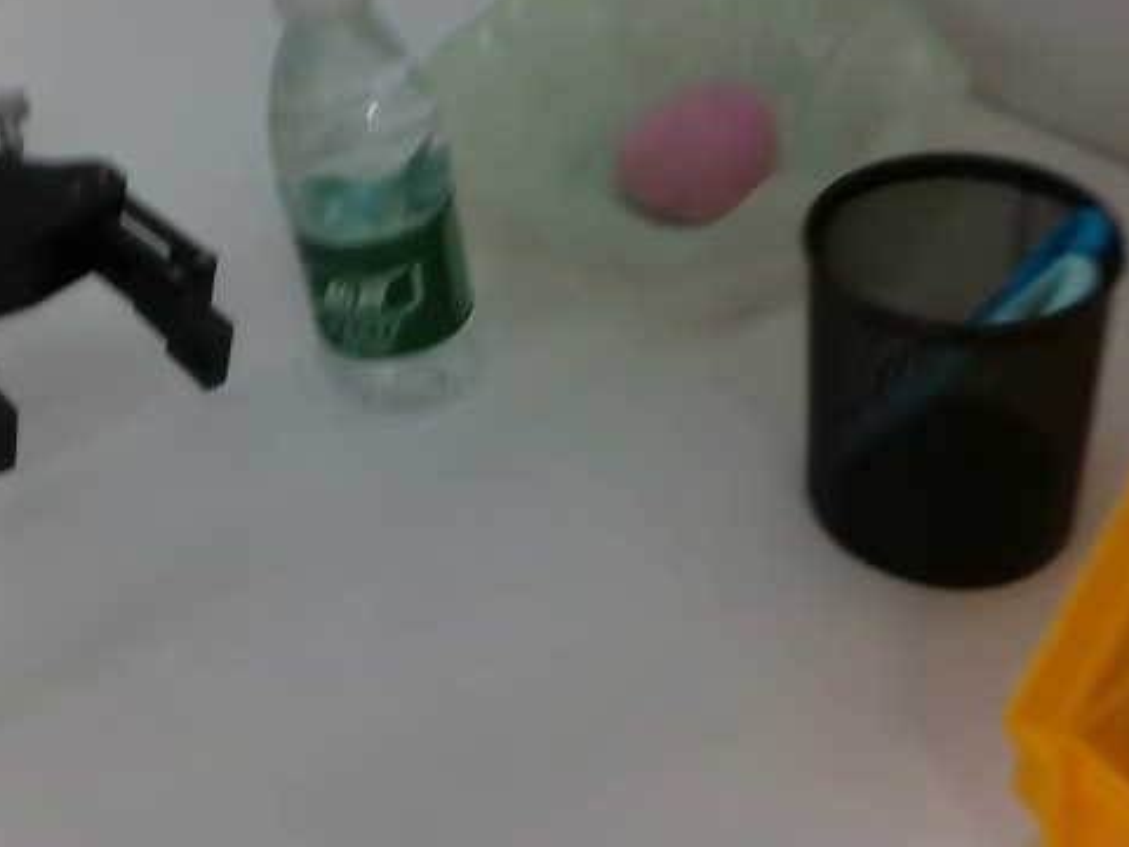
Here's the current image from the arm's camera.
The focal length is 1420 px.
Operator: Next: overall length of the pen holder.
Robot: about 12.7 centimetres
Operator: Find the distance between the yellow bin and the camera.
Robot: about 31.5 centimetres
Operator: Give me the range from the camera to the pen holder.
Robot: about 38.7 centimetres
